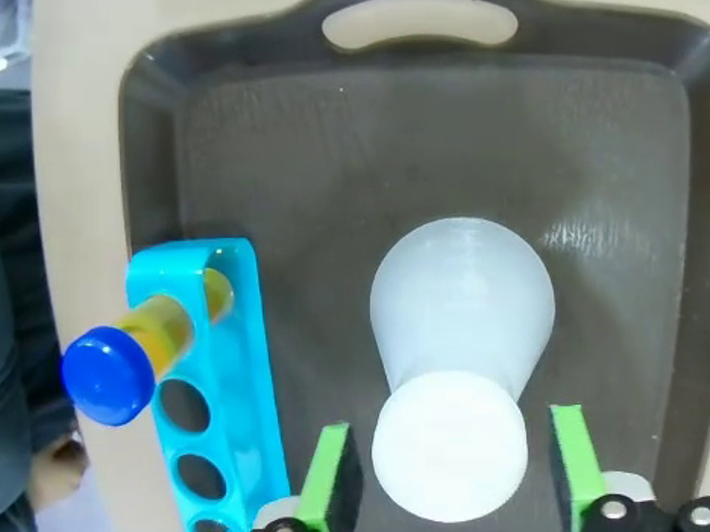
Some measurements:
Measured from the camera, the blue rack @ x=210, y=393 is 23.2 centimeters away.
The actual distance between the blue rack @ x=210, y=393 and point x=668, y=388 is close to 22.2 centimeters.
Relative to the camera, point x=427, y=238 sits at a depth of 23.6 centimeters.
In camera coordinates, point x=677, y=234 has a depth of 22.7 centimeters.
The range from the camera to point x=443, y=75 is 23.6 centimeters.
From the camera's viewpoint, the farther of point x=79, y=317 and point x=668, y=388 is point x=79, y=317.
Point x=81, y=138 appears at a camera distance of 28.6 centimeters.
The z-distance from the camera to point x=296, y=194 is 26.2 centimeters.
